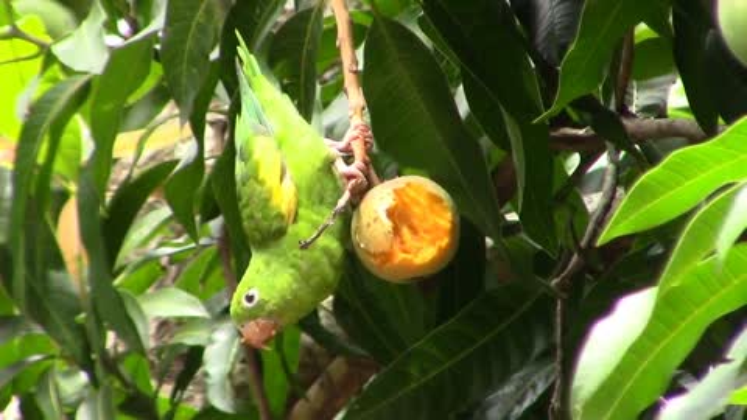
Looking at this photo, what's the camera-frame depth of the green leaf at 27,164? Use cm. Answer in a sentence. The camera sees the green leaf at 27,164 at a depth of 145.7 centimetres.
